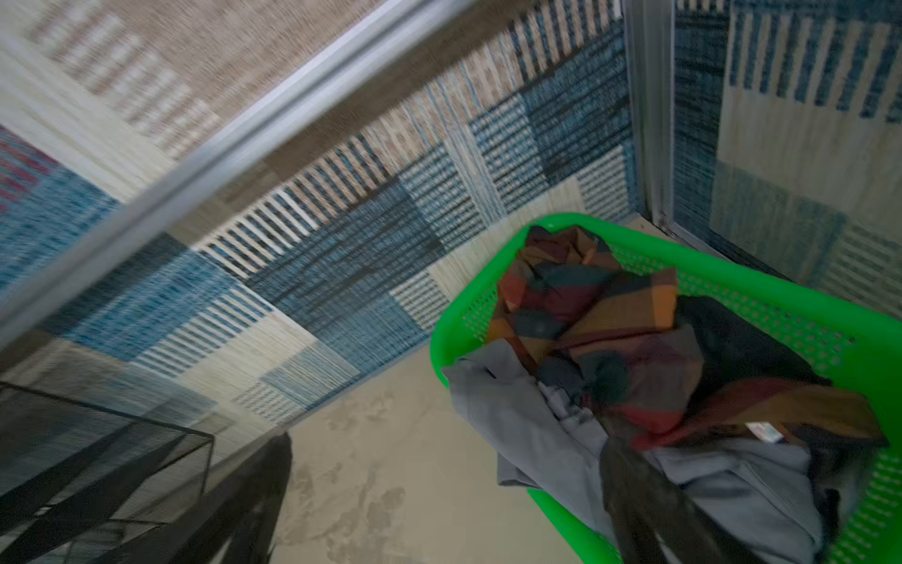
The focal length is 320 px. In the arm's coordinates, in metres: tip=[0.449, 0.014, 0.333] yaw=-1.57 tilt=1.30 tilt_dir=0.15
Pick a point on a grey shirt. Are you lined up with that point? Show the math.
Grey shirt: at (526, 429)
Going straight down, the gripper lands at: (588, 556)
Offset right in the picture: about -0.021 m
Offset up in the picture: about 0.078 m
Picture right, in the arm's axes = (cos(yaw), sin(yaw)) = (cos(-1.57), sin(-1.57)) = (0.001, -1.000)
Picture up, in the arm's axes = (-sin(yaw), cos(yaw)) = (1.000, 0.001)
Move = offset right * picture right + offset up * picture up = -0.021 * (0.001, -1.000) + 0.078 * (1.000, 0.001) = (0.078, 0.021) m
Target = tip + move = (0.449, 0.014) + (0.078, 0.021) = (0.527, 0.035) m
Distance to move = sqrt(0.078^2 + 0.021^2) = 0.081 m
Lined up (within 0.02 m)? 0.081 >= 0.02, so no
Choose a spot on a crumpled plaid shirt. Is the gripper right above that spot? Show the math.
Crumpled plaid shirt: at (600, 332)
Going straight down, the gripper lands at: (588, 556)
Offset right in the picture: about 0.063 m
Offset up in the picture: about 0.151 m
Picture right, in the arm's axes = (cos(yaw), sin(yaw)) = (cos(-1.57), sin(-1.57)) = (0.001, -1.000)
Picture up, in the arm's axes = (-sin(yaw), cos(yaw)) = (1.000, 0.001)
Move = offset right * picture right + offset up * picture up = 0.063 * (0.001, -1.000) + 0.151 * (1.000, 0.001) = (0.151, -0.063) m
Target = tip + move = (0.449, 0.014) + (0.151, -0.063) = (0.600, -0.049) m
Distance to move = sqrt(0.151^2 + (-0.063)^2) = 0.164 m
Lined up (within 0.02 m)? 0.164 >= 0.02, so no
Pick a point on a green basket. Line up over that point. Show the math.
Green basket: at (454, 317)
Going straight down, the gripper lands at: (588, 556)
Offset right in the picture: about -0.093 m
Offset up in the picture: about 0.229 m
Picture right, in the arm's axes = (cos(yaw), sin(yaw)) = (cos(-1.57), sin(-1.57)) = (0.001, -1.000)
Picture up, in the arm's axes = (-sin(yaw), cos(yaw)) = (1.000, 0.001)
Move = offset right * picture right + offset up * picture up = -0.093 * (0.001, -1.000) + 0.229 * (1.000, 0.001) = (0.229, 0.093) m
Target = tip + move = (0.449, 0.014) + (0.229, 0.093) = (0.678, 0.107) m
Distance to move = sqrt(0.229^2 + 0.093^2) = 0.247 m
Lined up to begin with (within 0.02 m)? 0.247 >= 0.02, so no
